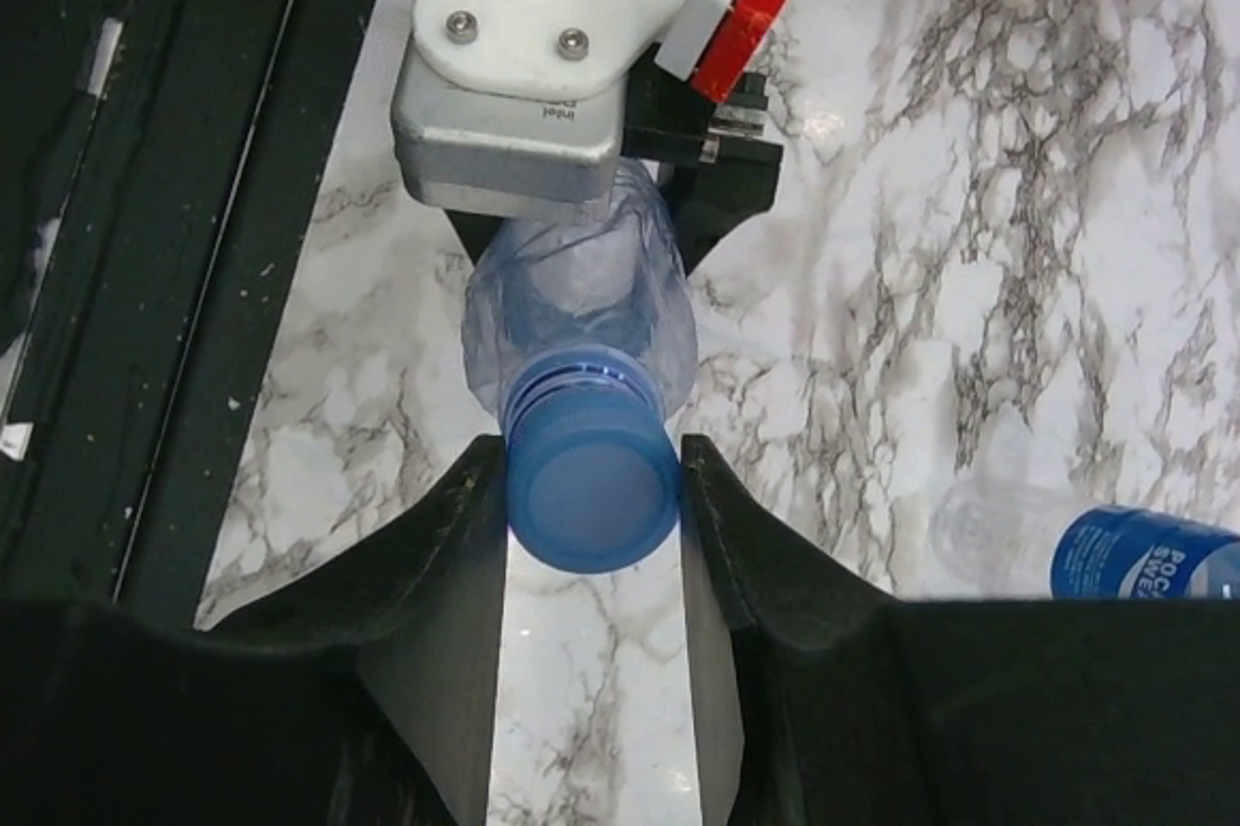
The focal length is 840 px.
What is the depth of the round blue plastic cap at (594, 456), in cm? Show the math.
Physical span ≈ 3.2 cm
Opposite edges: (594, 387), (594, 573)
Apparent span = 573 − 387 = 186 px
Depth = focal length × physical span / apparent span = 840 × 3.2 / 186 = 14.5 cm
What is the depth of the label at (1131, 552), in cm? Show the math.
Physical span ≈ 6.4 cm
Opposite edges: (1058, 550), (1209, 555)
Apparent span = √((1209 − 1058)² + (555 − 550)²) = 151 px
Depth = focal length × physical span / apparent span = 840 × 6.4 / 151 = 35.6 cm
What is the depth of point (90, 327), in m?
0.372
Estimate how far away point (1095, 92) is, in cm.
51.8
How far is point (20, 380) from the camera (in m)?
0.363
